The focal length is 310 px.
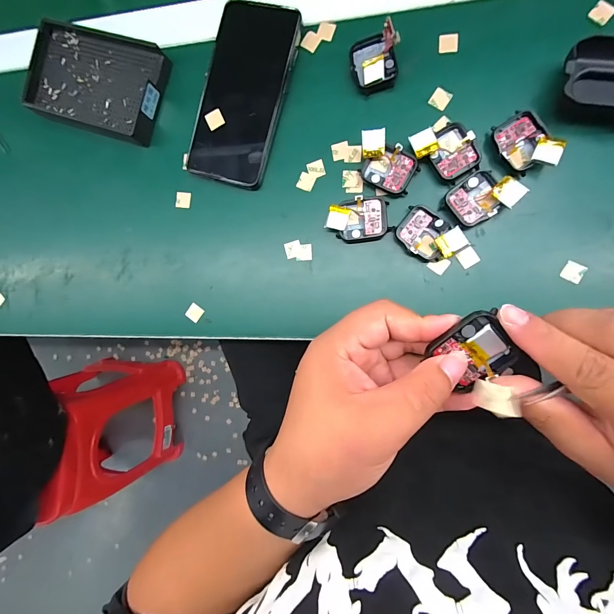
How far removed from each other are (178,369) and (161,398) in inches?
5.39

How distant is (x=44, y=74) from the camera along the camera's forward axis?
32.7 centimetres

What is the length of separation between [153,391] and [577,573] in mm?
1012

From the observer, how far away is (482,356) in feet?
0.584

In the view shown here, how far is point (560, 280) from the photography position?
0.266 metres

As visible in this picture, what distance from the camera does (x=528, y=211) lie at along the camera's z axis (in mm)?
272

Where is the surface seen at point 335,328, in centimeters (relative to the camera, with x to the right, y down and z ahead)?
(1.7, 1.2, 18.2)

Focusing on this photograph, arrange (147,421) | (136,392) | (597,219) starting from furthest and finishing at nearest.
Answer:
1. (147,421)
2. (136,392)
3. (597,219)

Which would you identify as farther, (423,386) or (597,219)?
(597,219)

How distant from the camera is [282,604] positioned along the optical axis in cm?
18.3

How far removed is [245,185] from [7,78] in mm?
336

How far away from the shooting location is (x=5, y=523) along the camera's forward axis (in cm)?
53.0

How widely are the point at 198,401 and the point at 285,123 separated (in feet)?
3.348

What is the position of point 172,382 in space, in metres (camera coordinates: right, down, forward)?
(-0.449, 0.251, 1.048)

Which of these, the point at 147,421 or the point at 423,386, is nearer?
the point at 423,386

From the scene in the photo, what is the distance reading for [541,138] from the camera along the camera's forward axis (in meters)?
0.256

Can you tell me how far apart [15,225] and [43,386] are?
0.493 meters

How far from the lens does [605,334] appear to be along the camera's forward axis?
0.497ft

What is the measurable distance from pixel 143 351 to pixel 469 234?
3.742 feet

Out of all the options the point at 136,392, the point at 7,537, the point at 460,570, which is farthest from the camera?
the point at 136,392

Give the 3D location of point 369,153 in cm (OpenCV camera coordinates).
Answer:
(5.5, -13.5, 27.8)

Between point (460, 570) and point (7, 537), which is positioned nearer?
point (460, 570)

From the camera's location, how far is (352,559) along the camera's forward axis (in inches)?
7.58
